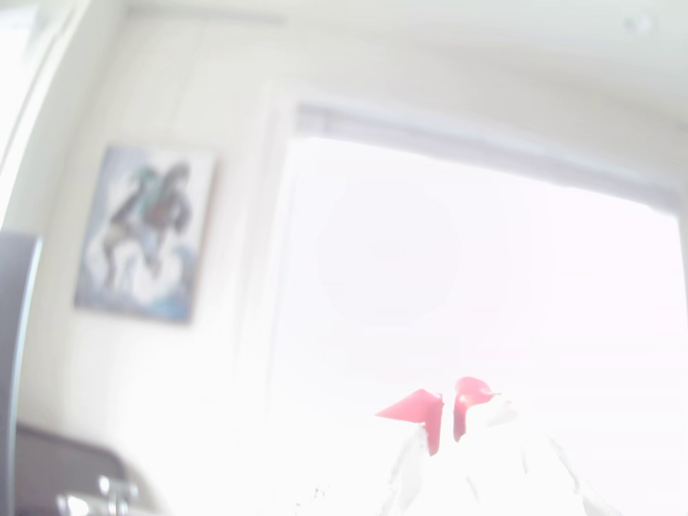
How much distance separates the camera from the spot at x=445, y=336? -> roughly 134.1 centimetres
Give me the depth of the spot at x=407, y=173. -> roughly 147.1 centimetres
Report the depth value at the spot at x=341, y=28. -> roughly 157.0 centimetres
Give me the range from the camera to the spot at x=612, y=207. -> roughly 155.8 centimetres
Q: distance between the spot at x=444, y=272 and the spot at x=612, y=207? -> roughly 58.4 centimetres
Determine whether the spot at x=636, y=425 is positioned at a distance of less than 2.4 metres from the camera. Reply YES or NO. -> YES
